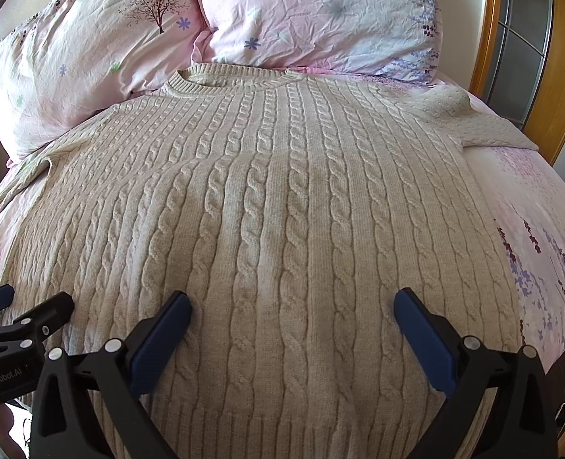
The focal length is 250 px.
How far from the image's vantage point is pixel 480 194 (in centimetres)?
15.1

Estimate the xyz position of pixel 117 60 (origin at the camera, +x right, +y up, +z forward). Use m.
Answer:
(-0.292, 0.292, 0.273)

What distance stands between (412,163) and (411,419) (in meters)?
0.173

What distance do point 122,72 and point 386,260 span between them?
1.592 ft

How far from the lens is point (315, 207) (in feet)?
0.451

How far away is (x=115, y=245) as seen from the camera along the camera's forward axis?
0.396 feet

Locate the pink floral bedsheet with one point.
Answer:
(541, 213)

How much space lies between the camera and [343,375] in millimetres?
86

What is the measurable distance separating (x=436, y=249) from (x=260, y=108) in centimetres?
20.4

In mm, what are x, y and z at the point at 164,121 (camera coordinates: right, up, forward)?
(-128, 115, 222)

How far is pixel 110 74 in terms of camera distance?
286 millimetres

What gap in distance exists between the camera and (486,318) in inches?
3.59

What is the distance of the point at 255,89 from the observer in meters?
0.262

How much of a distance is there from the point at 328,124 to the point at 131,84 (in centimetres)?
38.9

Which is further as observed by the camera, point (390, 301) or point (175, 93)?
point (175, 93)

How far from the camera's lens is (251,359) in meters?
0.091

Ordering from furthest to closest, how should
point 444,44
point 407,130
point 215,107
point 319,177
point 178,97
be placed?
point 444,44 > point 178,97 > point 215,107 > point 407,130 > point 319,177

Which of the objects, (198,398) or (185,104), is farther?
(185,104)
